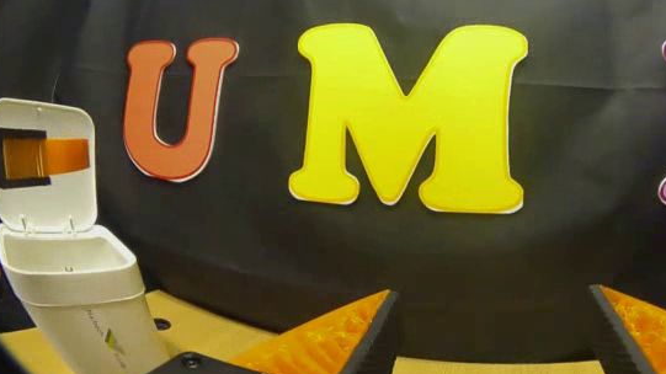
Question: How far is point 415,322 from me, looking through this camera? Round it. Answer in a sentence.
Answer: The camera sees point 415,322 at a depth of 0.61 metres.

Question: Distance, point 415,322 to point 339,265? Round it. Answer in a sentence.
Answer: The actual distance between point 415,322 and point 339,265 is close to 0.16 metres.

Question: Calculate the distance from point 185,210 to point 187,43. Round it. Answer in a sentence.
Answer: Taking depth into account, point 185,210 and point 187,43 are 0.34 metres apart.

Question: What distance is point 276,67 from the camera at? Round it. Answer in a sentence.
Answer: The estimated depth of point 276,67 from the camera is 0.62 metres.

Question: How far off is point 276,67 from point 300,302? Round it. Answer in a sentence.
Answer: The Euclidean distance from point 300,302 to point 276,67 measures 0.44 metres.

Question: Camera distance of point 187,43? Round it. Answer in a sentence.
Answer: Point 187,43 appears at a camera distance of 0.68 metres.

